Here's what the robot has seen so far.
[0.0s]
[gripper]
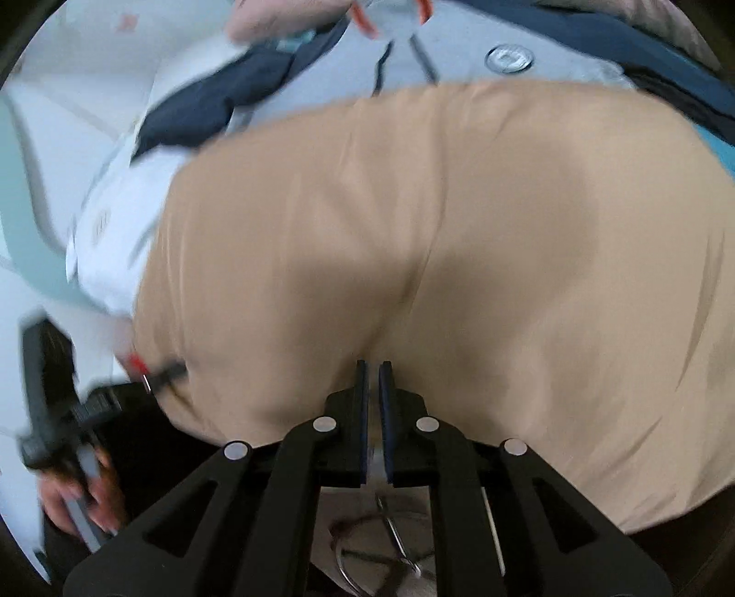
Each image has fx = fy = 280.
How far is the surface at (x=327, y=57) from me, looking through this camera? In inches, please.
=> 10.3 inches
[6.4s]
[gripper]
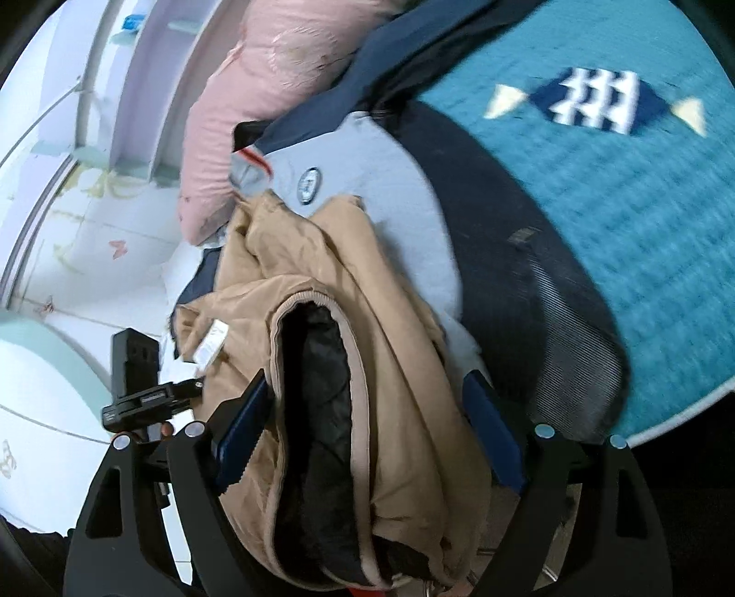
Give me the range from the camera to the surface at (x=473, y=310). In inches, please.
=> 5.8 inches
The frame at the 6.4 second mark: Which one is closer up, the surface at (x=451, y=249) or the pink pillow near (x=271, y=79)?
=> The surface at (x=451, y=249)
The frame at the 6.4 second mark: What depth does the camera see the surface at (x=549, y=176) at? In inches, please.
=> 5.2 inches
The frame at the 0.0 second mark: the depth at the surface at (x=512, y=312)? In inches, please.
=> 4.2 inches
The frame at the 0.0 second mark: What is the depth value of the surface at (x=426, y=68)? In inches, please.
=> 7.8 inches
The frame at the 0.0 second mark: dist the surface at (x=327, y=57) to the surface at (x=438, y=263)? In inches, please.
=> 13.2 inches
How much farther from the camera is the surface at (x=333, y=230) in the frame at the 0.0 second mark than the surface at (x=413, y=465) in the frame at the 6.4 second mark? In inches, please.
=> 1.3 inches
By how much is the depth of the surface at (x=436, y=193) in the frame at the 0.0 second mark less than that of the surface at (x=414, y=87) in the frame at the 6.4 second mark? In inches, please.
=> 4.0 inches
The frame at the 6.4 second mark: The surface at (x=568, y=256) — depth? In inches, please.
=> 4.5 inches
